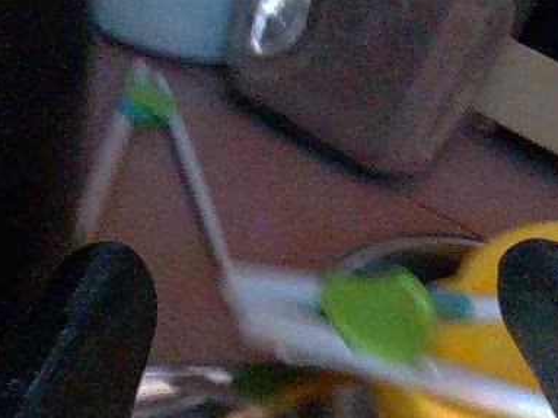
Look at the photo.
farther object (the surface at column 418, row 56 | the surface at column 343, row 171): The surface at column 343, row 171
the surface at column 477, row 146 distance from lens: 350 millimetres
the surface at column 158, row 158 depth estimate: 253 millimetres
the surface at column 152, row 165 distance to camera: 248 millimetres
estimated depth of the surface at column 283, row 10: 269 millimetres
